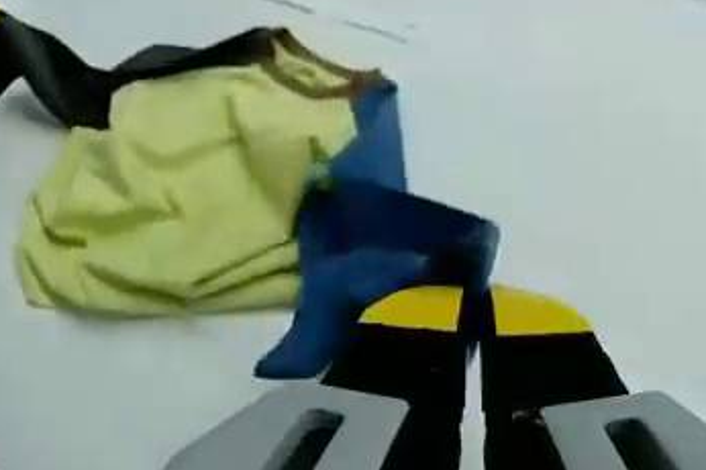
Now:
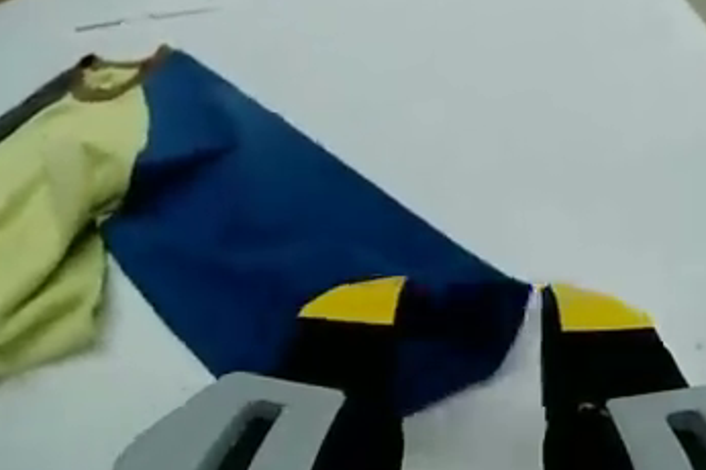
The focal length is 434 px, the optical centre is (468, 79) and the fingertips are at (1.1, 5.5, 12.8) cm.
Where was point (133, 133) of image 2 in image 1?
[342, 146]
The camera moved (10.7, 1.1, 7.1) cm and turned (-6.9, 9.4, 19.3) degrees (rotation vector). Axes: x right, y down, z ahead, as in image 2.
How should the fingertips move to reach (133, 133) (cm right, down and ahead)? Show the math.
Same point in image 1: (342, 146)
Lens distortion: too large to triangulate
Depth by eye ≈ 23.6 cm
Right of the camera ≈ -23.5 cm
Down from the camera ≈ 3.8 cm
Offset = (right, down, depth) − fingertips = (-23.5, 3.8, 23.6) − (1.1, 5.5, 12.8) = (-24.6, -1.7, 10.8) cm
Would closing now pinch that exact spot? no
